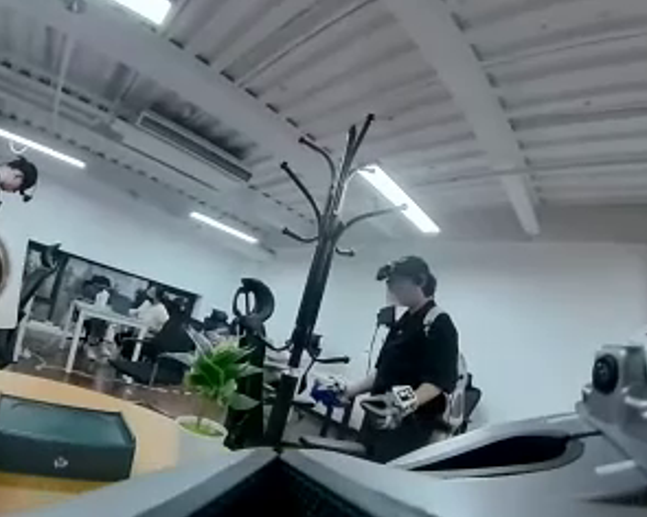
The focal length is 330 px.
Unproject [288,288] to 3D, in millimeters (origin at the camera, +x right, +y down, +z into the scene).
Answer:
(-489, 416, 4641)

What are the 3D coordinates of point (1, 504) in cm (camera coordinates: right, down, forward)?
(-40.9, 32.0, 23.7)

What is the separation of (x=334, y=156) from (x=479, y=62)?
178.9cm

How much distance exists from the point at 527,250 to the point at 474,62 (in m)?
2.190

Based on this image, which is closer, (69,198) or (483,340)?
(483,340)

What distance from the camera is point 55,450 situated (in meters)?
0.354

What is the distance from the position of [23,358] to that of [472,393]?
15.001ft

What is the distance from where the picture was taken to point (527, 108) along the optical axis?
2.193 meters

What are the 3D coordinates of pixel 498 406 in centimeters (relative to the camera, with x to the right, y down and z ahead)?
(178.5, 142.5, 299.7)

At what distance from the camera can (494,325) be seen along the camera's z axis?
3.308 metres

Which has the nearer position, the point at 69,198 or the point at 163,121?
the point at 163,121

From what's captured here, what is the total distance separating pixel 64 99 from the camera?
2.524 m

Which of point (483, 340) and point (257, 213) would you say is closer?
point (483, 340)

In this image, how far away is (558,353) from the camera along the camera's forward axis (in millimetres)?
2870

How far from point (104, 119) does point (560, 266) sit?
4835 millimetres

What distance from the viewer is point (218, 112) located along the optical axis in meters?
2.609

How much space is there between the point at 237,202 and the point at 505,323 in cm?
373.7

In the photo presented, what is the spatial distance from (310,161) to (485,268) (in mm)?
2197

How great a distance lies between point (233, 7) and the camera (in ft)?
6.161

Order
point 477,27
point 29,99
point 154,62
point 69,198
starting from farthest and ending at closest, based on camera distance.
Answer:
point 69,198
point 29,99
point 154,62
point 477,27

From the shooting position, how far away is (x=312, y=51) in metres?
2.195

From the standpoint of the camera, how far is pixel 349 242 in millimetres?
4715

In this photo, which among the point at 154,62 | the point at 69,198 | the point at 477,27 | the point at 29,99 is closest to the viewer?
the point at 477,27
